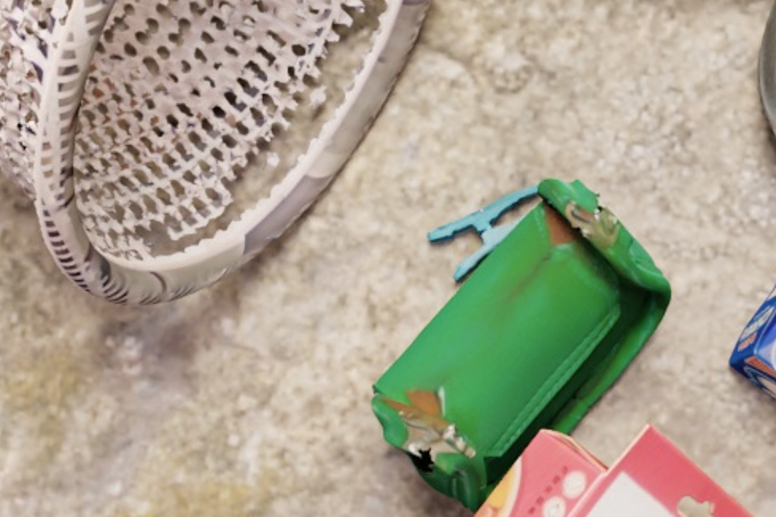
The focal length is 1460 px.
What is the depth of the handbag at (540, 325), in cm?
58.1
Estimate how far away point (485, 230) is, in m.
0.63
